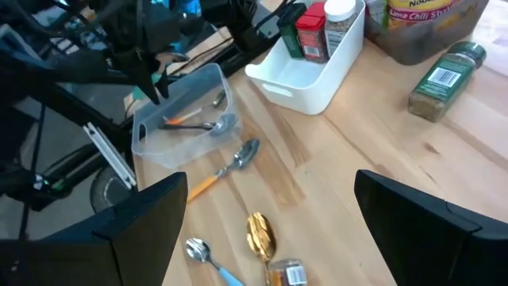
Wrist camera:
Would moving the green-lidded spice jar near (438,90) a bit to the right, as the camera sees it, bring it sideways closer to the handle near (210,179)?
Answer:
No
If something struck the green-lidded spice jar on its left as seen in the photo, would the green-lidded spice jar move toward the edge or the middle of the frame?
Answer:
The edge
